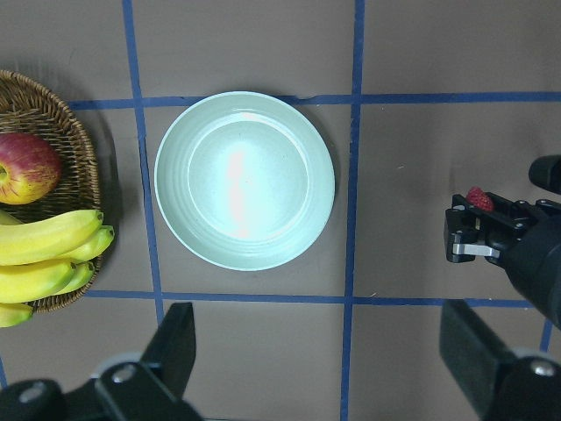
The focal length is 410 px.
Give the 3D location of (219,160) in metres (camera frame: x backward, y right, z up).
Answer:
(-0.456, -0.076, 0.055)

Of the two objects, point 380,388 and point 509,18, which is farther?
point 380,388

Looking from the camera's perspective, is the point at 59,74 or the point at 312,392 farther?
the point at 312,392

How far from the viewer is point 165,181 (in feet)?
1.490

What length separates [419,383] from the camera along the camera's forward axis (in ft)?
1.725

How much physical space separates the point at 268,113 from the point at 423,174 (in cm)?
18.2

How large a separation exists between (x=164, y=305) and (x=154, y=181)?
0.162 metres

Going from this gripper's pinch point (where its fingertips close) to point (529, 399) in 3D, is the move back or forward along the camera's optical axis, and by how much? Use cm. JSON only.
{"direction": "back", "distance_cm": 7.3}

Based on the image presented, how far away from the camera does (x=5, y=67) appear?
0.453 metres

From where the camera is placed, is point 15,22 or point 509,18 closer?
point 509,18

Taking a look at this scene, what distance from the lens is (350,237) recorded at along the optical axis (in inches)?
18.79

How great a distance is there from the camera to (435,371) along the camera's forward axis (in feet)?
1.703

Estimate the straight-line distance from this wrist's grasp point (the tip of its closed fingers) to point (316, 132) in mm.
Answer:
294

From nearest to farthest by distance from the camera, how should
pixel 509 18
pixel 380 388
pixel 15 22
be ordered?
pixel 509 18 → pixel 15 22 → pixel 380 388

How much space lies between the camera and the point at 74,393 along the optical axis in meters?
0.101

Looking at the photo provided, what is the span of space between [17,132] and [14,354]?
32.2cm

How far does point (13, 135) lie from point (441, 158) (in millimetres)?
451

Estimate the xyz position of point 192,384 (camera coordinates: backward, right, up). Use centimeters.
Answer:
(-55.3, -12.9, -23.7)

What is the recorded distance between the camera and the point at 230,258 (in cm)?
48.0

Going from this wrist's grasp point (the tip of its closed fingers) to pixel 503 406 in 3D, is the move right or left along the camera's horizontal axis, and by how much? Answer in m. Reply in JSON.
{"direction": "right", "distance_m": 0.031}

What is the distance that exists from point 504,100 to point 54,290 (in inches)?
20.13

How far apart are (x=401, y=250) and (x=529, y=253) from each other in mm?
196

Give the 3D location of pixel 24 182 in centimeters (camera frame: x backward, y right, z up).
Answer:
(-41.6, -26.7, 2.7)

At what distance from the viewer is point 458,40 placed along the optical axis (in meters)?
0.412

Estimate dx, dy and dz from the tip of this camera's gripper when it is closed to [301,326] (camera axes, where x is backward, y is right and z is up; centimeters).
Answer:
(-35.6, 0.7, -10.9)

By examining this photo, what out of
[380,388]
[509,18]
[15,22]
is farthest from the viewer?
[380,388]

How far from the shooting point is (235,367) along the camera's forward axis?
1.771ft
